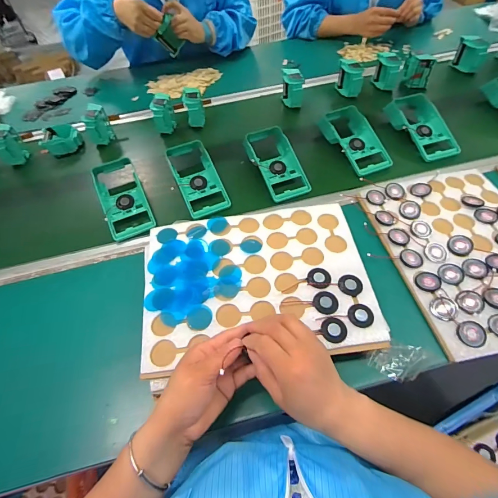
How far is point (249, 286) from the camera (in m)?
0.46
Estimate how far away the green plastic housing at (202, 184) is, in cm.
63.8
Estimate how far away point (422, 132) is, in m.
0.68
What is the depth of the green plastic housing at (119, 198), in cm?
62.0
